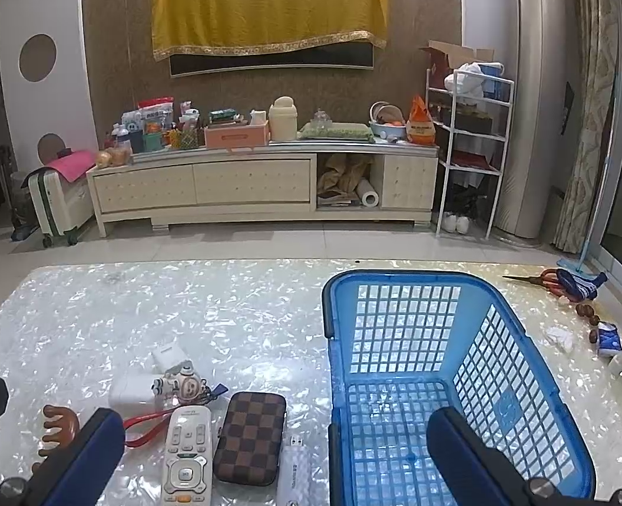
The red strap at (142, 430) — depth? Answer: 33.4 cm
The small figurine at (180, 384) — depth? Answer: 36.1 cm
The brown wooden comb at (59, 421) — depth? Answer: 31.3 cm
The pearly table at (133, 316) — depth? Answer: 51.3 cm
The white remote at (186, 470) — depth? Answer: 27.5 cm
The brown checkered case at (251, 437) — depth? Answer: 31.9 cm
